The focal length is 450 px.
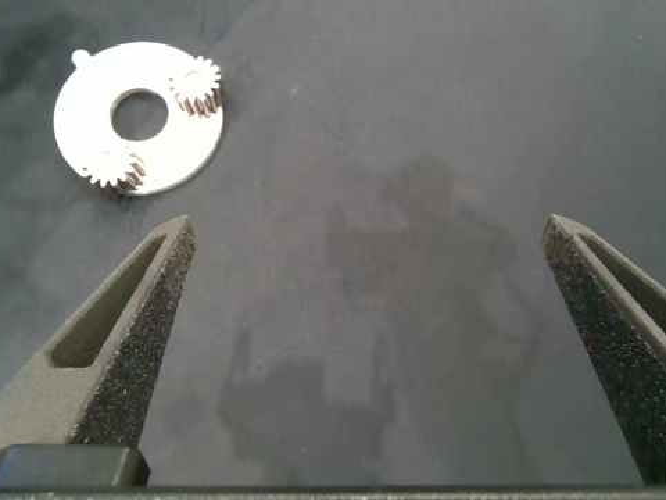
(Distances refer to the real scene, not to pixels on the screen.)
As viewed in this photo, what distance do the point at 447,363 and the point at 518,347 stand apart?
0.196ft

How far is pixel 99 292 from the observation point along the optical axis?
9.4 cm

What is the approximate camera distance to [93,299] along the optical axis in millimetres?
92

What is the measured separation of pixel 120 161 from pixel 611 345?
0.366 meters

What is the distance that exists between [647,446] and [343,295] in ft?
0.926

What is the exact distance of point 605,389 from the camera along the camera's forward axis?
9.8 cm

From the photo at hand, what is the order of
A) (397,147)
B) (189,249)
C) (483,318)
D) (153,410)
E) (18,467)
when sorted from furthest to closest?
(397,147), (483,318), (153,410), (189,249), (18,467)

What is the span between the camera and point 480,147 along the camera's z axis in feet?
1.306

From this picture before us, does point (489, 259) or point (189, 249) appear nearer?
point (189, 249)

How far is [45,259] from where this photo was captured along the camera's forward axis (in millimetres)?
352

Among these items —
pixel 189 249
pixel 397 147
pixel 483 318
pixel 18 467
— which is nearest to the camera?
pixel 18 467

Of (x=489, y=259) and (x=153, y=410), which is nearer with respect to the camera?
(x=153, y=410)

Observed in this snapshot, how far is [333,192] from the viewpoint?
38.0 cm

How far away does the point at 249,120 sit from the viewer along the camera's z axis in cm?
38.9

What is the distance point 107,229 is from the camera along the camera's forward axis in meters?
0.360

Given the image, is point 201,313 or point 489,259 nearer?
point 201,313

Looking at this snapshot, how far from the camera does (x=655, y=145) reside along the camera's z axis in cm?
41.2

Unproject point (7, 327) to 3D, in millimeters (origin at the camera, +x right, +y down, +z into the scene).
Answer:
(-249, 59, 339)

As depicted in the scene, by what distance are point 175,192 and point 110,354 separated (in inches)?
12.31

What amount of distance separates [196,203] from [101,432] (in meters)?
0.313

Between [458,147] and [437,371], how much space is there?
7.55 inches

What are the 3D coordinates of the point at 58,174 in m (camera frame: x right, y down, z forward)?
(-0.227, -0.063, 0.367)

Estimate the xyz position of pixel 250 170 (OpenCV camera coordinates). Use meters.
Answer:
(-0.070, -0.067, 0.379)
